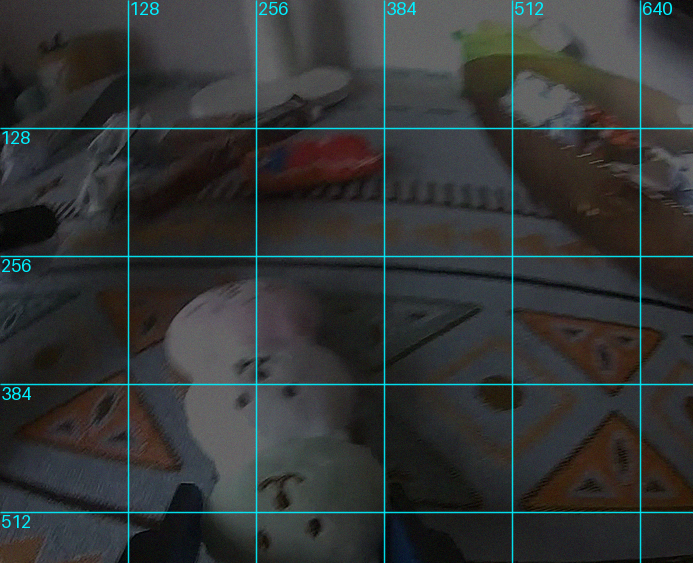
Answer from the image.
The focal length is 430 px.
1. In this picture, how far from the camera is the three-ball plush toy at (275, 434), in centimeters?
Approximately 10.3 cm.
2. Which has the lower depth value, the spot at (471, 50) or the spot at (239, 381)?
The spot at (239, 381) is the nearer one.
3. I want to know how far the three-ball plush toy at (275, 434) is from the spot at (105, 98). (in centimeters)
Looks like 47.8 cm.
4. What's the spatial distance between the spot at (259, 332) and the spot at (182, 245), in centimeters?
About 11.3 cm, straight-line.
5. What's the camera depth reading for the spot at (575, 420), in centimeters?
About 13.4 cm from the camera.
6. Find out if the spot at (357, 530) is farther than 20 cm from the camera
No
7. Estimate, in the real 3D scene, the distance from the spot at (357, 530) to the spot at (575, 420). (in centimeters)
9.3 cm
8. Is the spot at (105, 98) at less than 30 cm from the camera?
No
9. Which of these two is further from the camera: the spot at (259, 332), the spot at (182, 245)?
The more distant is the spot at (182, 245).
